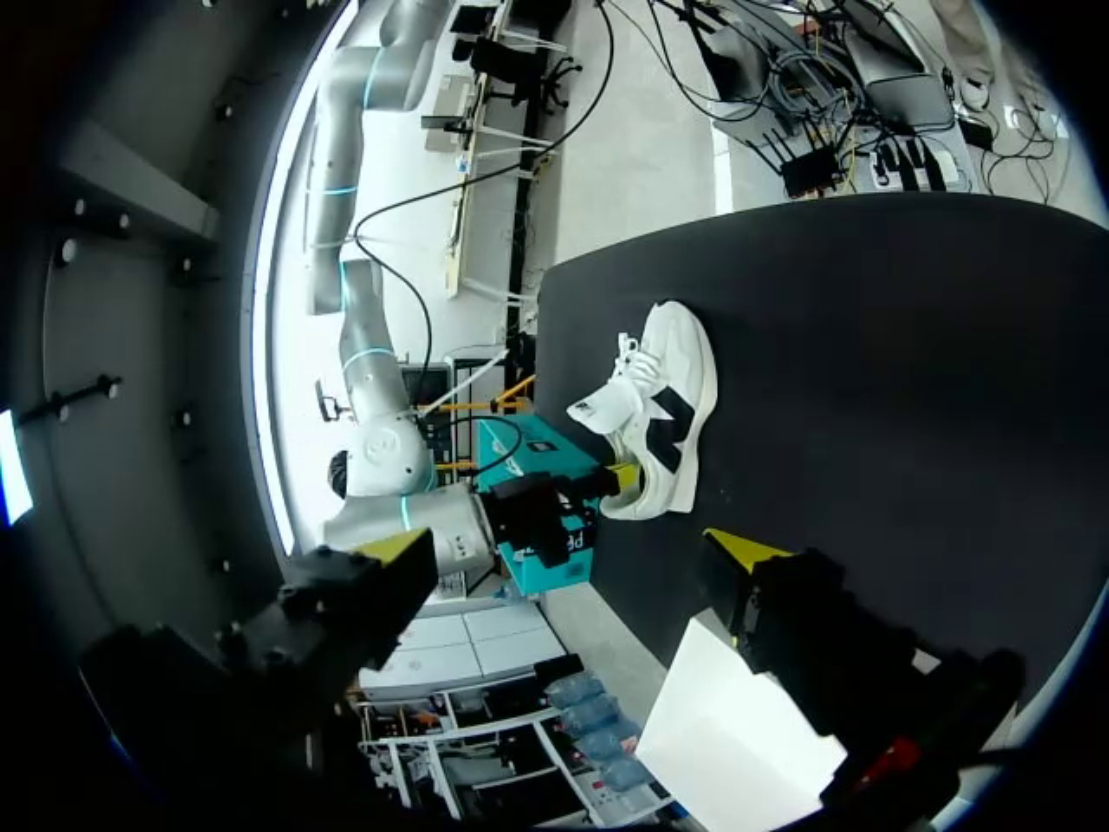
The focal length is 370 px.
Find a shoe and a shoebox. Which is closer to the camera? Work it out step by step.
Shoe: pixel (652, 408), depth ≈ 43.0 cm
Shoebox: pixel (544, 451), depth ≈ 74.2 cm
Compare the depths: 43.0 < 74.2
Closer: shoe
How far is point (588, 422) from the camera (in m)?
0.415
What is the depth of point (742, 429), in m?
0.393
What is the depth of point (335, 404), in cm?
225.8
